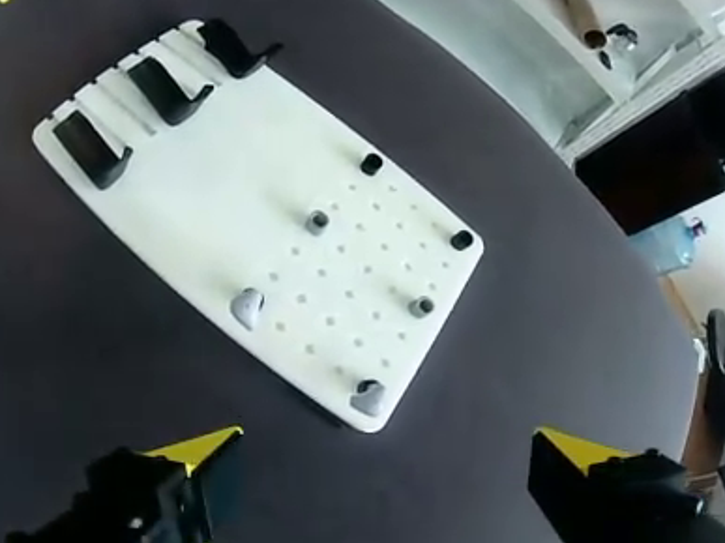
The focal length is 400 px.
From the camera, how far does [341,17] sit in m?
0.321

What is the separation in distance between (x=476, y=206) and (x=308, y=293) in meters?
0.155

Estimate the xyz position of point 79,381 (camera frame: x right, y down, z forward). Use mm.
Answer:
(-153, 54, 166)

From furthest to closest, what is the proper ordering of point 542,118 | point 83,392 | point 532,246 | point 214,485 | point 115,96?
point 542,118
point 532,246
point 115,96
point 83,392
point 214,485

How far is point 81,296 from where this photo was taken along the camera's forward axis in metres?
0.179

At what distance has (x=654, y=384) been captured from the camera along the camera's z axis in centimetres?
33.0

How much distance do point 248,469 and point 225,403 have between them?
3.7 centimetres

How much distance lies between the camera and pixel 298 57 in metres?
0.285

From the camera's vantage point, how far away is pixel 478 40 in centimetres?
144.0

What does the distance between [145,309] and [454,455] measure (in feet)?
0.670

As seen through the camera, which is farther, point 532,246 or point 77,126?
point 532,246

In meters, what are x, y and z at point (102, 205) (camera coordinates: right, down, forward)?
(-0.153, -0.041, 0.193)

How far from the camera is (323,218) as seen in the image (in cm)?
22.8

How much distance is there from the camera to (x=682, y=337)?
38.2cm

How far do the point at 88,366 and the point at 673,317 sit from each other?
1.893 ft

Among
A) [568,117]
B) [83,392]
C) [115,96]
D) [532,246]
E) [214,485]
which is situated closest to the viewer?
[214,485]

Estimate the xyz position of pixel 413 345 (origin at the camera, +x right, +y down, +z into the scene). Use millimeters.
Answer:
(30, 45, 235)

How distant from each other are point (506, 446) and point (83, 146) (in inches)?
12.98

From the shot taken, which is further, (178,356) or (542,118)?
(542,118)

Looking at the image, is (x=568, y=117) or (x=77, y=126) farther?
(x=568, y=117)

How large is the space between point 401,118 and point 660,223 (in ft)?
5.094

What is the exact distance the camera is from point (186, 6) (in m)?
0.265

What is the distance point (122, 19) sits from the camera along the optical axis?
239 mm
